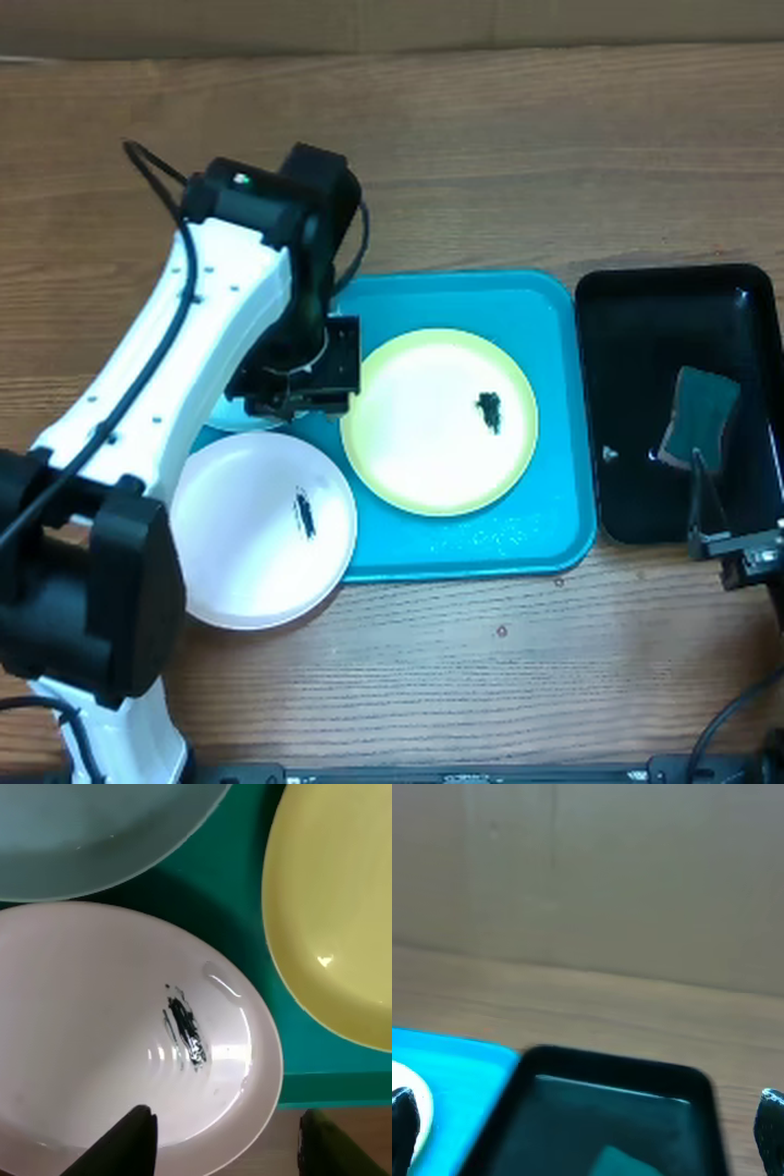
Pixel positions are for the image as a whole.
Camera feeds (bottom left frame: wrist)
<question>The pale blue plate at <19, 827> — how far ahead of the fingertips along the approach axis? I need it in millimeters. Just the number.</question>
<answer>93</answer>
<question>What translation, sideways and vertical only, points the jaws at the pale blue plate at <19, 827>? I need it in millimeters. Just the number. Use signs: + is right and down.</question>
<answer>(-80, -61)</answer>
